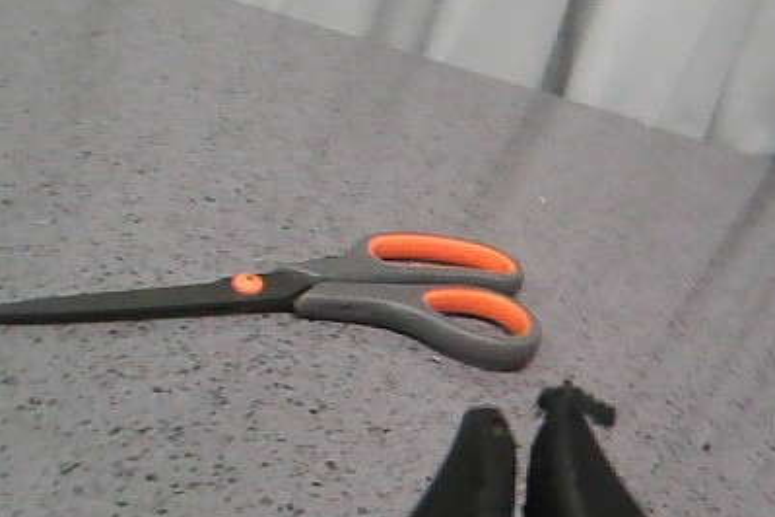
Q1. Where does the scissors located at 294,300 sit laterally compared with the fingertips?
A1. 7.7 cm to the left

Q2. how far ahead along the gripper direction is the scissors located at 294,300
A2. 20.1 cm

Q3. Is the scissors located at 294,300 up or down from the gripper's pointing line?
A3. down

